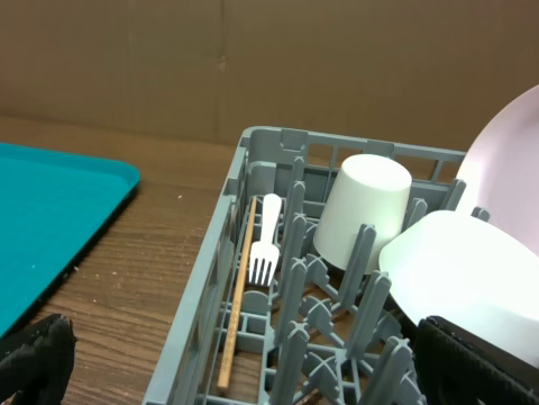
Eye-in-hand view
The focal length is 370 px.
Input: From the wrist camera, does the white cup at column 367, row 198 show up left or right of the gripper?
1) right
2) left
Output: 1
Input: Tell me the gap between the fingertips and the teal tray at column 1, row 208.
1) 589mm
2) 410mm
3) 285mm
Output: 2
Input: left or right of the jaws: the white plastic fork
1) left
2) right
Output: 2
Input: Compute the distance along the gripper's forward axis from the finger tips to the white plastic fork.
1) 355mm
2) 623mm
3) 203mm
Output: 3
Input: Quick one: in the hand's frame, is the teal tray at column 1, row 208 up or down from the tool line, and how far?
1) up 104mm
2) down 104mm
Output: 2
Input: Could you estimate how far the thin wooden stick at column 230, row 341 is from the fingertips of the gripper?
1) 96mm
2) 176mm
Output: 2
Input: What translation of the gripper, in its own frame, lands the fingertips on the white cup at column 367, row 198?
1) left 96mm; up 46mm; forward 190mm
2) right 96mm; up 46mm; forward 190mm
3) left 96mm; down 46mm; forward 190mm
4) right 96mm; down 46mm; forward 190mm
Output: 4
